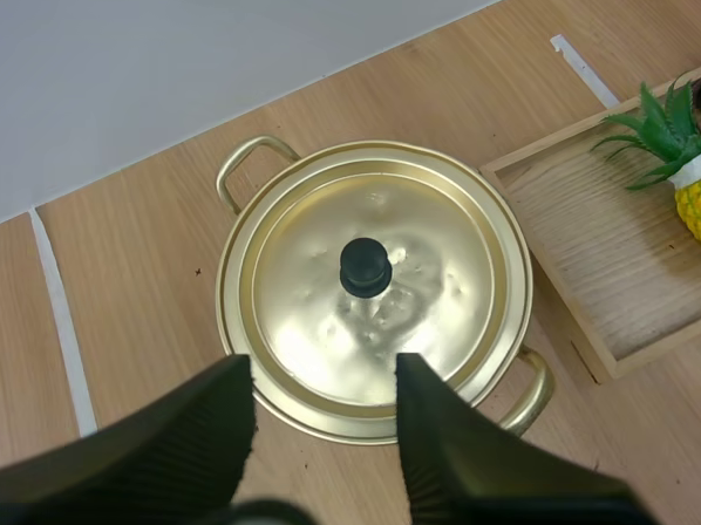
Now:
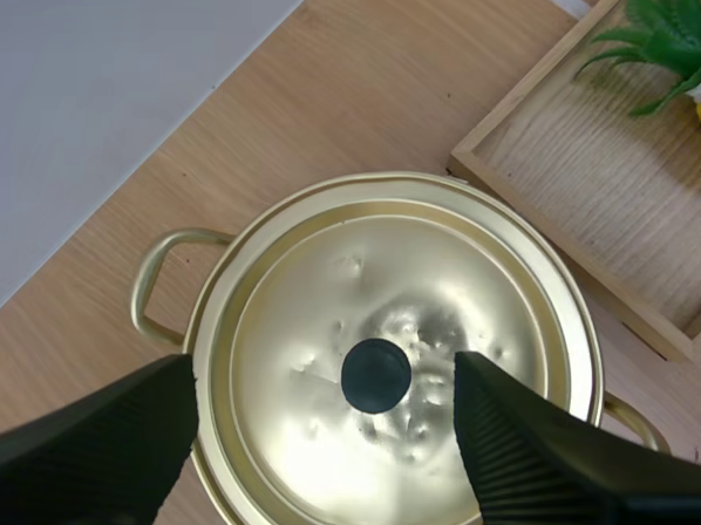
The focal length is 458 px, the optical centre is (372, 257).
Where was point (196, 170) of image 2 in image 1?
[288, 127]
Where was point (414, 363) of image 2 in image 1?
[394, 276]
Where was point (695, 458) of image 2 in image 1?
[595, 468]
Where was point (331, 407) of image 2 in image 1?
[324, 285]
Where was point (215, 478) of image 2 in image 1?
[224, 309]
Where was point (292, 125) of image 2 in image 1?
[370, 119]
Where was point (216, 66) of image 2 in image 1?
[332, 62]
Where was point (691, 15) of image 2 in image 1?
[680, 120]
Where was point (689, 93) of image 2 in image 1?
[671, 179]
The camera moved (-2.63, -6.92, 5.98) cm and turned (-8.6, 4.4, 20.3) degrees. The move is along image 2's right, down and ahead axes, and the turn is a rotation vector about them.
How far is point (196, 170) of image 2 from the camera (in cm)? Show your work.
Match in image 1: (288, 127)
Lens distortion: small
Without the rotation = (288, 127) rotated by (8.6, -4.4, -20.3) degrees = (191, 94)
Shift in y = 94 - 170 = -76 px
Pixels from centre = 94 - 257 = -163 px
Depth = (focal length · move down - pixels from centre · move ahead) / shift = (458 · (-6.92) - (-163) · 5.98) / (-76) = (-3169.36 - (-974.74)) / (-76) = -2194.62 / (-76) = 28.9 cm
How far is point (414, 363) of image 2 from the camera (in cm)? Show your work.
Match in image 1: (394, 276)
Lens distortion: small
Without the rotation = (394, 276) rotated by (8.6, -4.4, -20.3) degrees = (353, 206)
Shift in y = 206 - 363 = -157 px
Pixels from centre = 206 - 257 = -51 px
Depth = (focal length · move down - pixels from centre · move ahead) / shift = (458 · (-6.92) - (-51) · 5.98) / (-157) = (-3169.36 - (-304.98)) / (-157) = -2864.38 / (-157) = 18.2 cm
